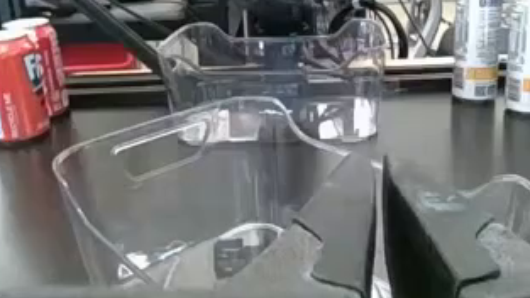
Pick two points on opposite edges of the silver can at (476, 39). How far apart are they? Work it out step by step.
Actual size ≈ 5.3 cm
Edge pixels: (454, 38), (496, 40)
Size in the image = √((496 - 454)² + (40 - 38)²) = 42 px
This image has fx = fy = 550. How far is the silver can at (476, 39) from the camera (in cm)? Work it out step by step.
Depth = focal length · actual size / size in the image = 550 · 5.3 / 42 = 69.4 cm
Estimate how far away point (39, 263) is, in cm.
39.7
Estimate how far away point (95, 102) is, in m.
0.737
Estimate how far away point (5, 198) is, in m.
0.491
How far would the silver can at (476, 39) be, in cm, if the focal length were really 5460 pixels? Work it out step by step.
Depth = focal length · actual size / size in the image = 5460 · 5.3 / 42 = 689.0 cm
